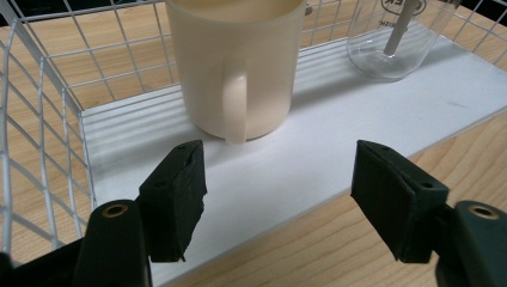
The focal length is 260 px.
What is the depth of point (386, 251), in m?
0.166
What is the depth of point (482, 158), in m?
0.216
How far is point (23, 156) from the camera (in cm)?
19.7
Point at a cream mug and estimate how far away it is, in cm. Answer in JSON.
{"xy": [236, 63], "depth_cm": 12.0}
